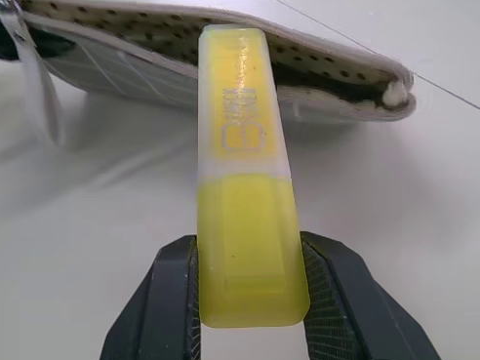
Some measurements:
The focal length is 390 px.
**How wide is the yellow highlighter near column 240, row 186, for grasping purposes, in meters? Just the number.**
0.024

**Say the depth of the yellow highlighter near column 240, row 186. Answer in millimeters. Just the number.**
98

